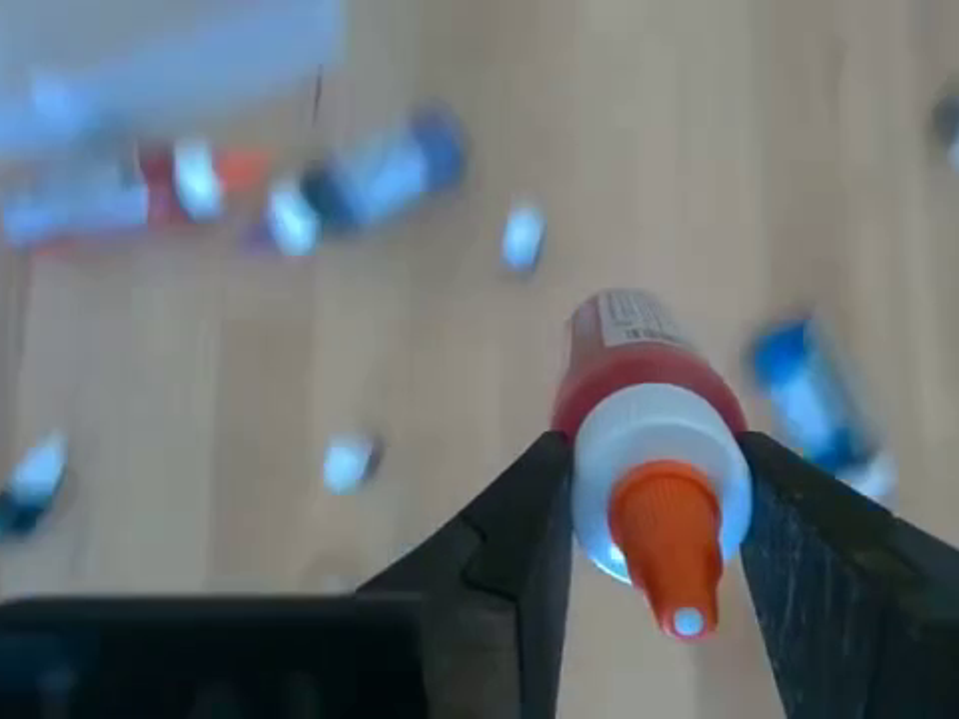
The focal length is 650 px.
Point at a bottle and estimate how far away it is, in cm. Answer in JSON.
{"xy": [648, 412], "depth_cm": 9.1}
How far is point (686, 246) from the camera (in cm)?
34.7
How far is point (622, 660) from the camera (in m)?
0.315
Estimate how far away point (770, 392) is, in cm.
31.6
